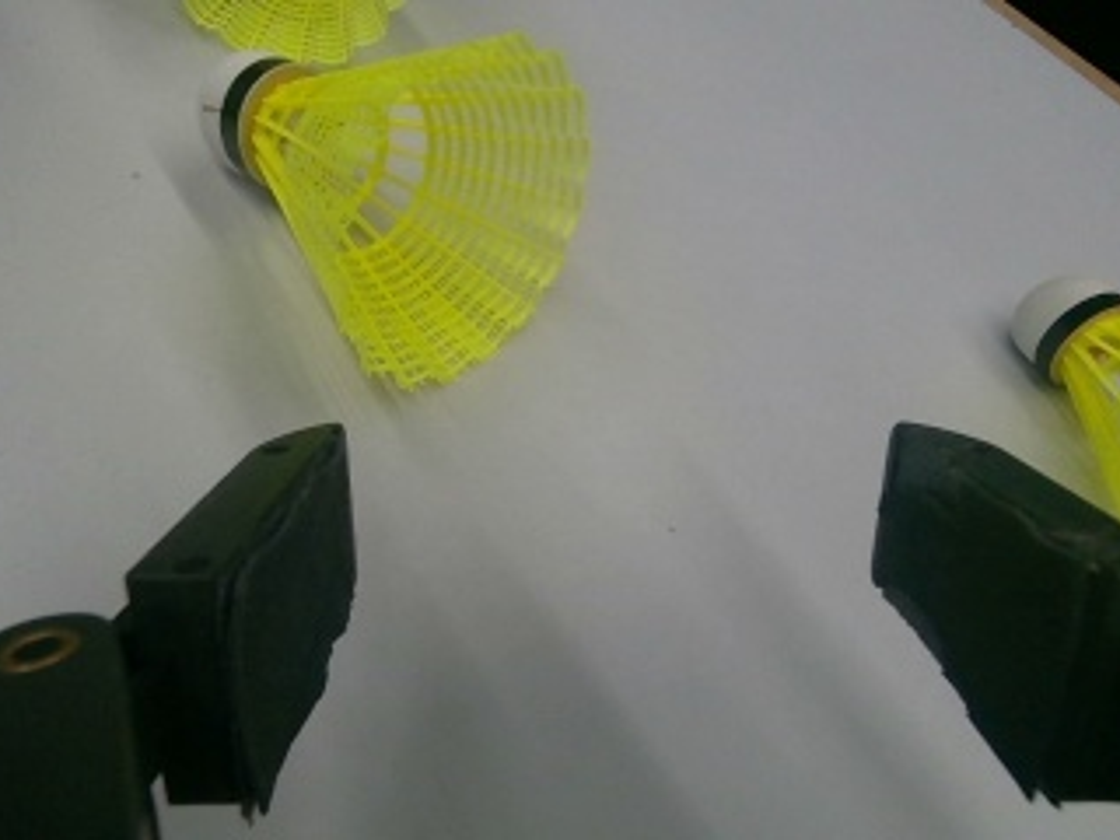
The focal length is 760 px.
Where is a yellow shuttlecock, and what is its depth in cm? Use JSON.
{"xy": [418, 155], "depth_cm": 17.5}
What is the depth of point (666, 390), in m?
0.172
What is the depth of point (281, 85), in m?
0.150
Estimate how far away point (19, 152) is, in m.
0.159
